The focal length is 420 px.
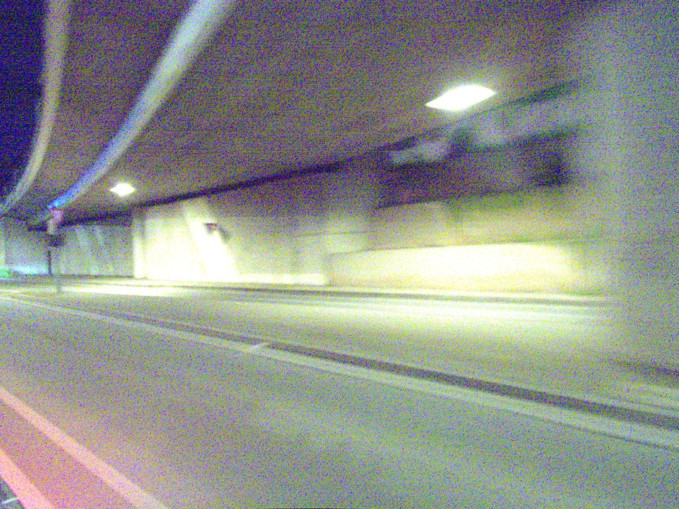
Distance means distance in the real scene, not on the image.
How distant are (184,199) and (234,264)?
7.06 metres

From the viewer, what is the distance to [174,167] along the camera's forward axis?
53.6 feet

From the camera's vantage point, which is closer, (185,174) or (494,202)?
(494,202)

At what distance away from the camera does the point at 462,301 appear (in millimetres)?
12566

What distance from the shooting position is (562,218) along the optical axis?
1366 centimetres

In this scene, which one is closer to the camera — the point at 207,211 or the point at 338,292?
the point at 338,292

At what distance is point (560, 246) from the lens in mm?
12609

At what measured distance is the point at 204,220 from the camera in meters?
22.4

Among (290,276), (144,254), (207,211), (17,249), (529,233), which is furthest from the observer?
(17,249)

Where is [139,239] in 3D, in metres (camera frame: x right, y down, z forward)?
(-12.79, -0.94, 26.26)

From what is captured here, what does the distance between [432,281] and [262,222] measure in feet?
29.2

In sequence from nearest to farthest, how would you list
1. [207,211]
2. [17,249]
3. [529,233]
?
[529,233] → [207,211] → [17,249]

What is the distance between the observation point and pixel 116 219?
33.9 meters

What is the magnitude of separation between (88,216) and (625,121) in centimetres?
3418

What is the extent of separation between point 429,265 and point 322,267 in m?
4.84

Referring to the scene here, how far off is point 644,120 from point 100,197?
23.9m

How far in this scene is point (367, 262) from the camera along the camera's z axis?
54.6 ft

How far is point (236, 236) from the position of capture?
21.1m

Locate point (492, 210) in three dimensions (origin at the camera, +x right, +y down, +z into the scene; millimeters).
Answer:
(5223, -1489, 14947)

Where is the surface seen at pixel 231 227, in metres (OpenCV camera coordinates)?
(-5.52, -1.35, 21.30)

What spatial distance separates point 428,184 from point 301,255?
6.12 metres

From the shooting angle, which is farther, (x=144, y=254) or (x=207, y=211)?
(x=144, y=254)

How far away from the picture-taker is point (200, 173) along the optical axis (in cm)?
1782
